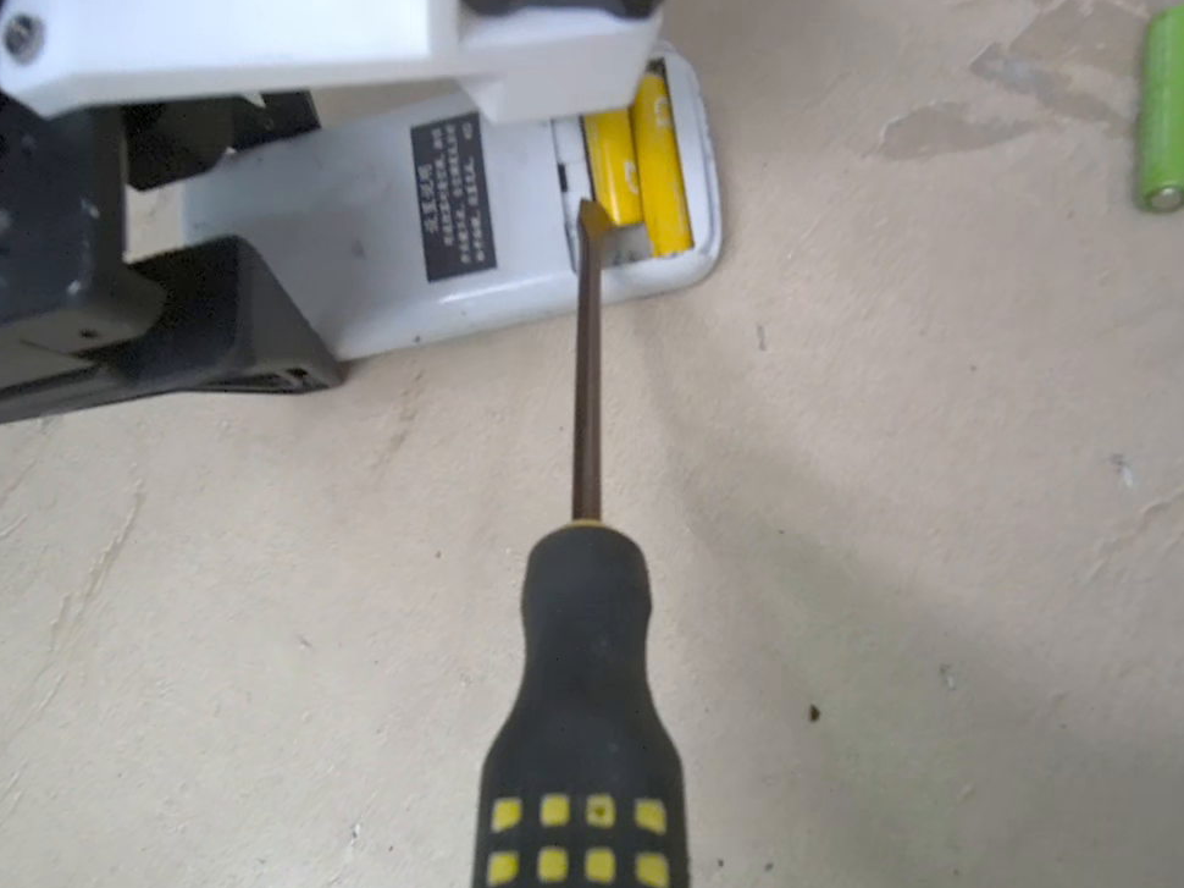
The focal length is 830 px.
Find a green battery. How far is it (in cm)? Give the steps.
Position in the image: (1169, 104)
Edge pixels: (1165, 212), (1173, 7)
Apparent size = sqrt((1173 - 1165)^2 + (212 - 7)^2) = 205 px
Physical size ≈ 4.5 cm
Depth = focal length * physical size / apparent size = 830 * 4.5 / 205 = 18.2 cm
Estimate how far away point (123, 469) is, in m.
0.22
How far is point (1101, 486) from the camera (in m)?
0.17
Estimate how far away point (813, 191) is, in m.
0.20
